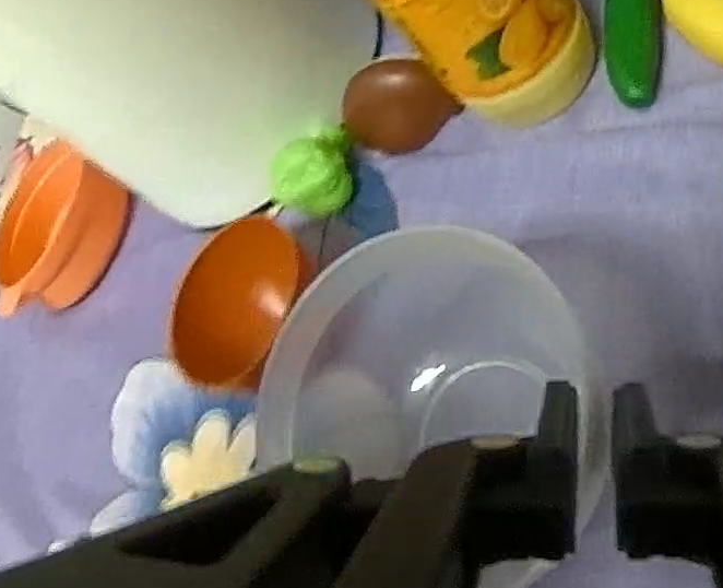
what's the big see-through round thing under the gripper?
a clear plastic bowl

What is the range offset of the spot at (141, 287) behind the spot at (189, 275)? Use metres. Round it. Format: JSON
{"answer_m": 0.09}

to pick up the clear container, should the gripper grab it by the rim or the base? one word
rim

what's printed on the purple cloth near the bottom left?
a blue and cream flower

